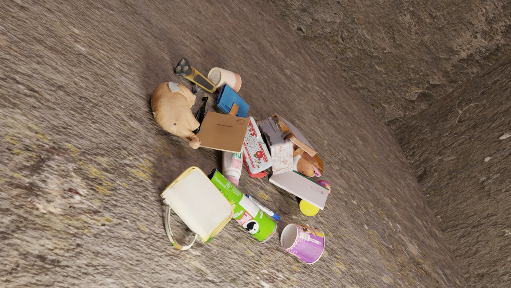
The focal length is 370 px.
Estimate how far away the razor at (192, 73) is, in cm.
126.7
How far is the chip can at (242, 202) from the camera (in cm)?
99.5
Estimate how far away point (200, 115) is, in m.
1.17
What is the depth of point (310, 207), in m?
1.35
